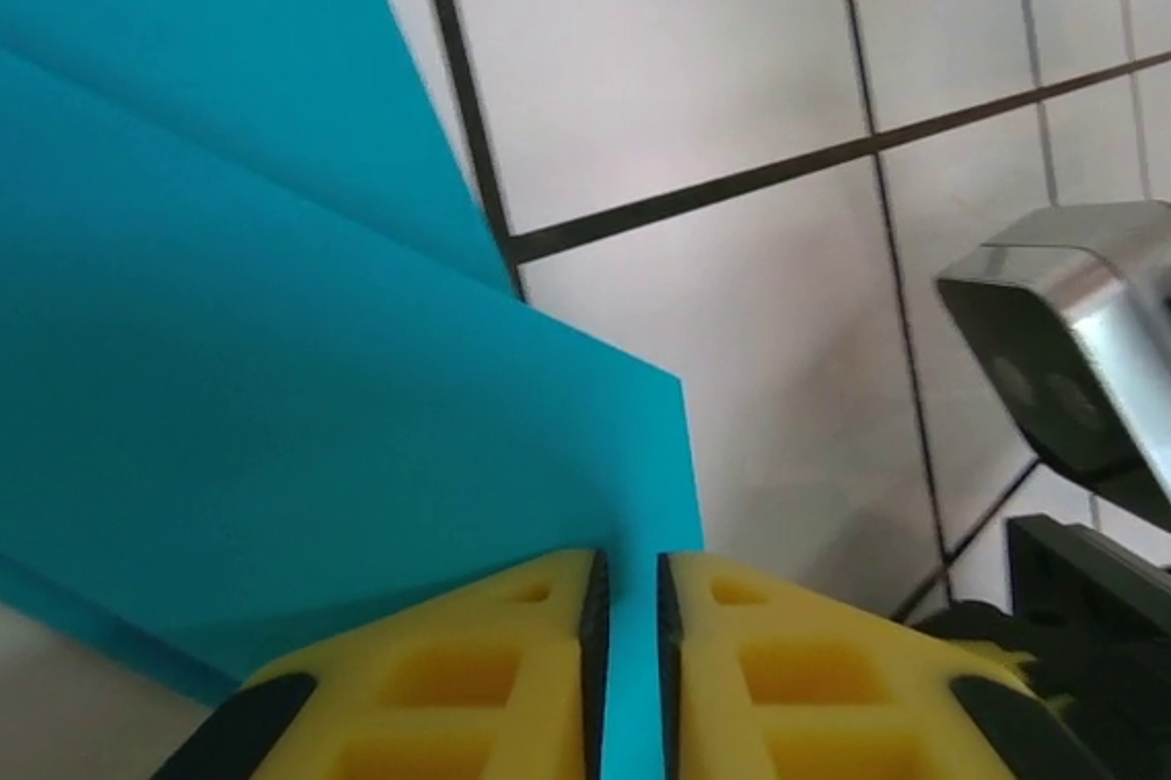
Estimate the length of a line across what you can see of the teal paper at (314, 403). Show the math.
Real size ≈ 4.2 cm
Opposite edges: (192, 657), (393, 242)
Size in the image = √((393 - 192)² + (657 - 242)²) = 461 px
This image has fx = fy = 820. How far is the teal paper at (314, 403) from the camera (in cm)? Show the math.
Depth = focal length × real size / size in the image = 820 × 4.2 / 461 = 7.5 cm
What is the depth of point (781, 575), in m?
0.148
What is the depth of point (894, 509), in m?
0.176
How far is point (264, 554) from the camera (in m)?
0.075
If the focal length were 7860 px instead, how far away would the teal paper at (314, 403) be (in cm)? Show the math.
Depth = focal length × real size / size in the image = 7860 × 4.2 / 461 = 71.6 cm
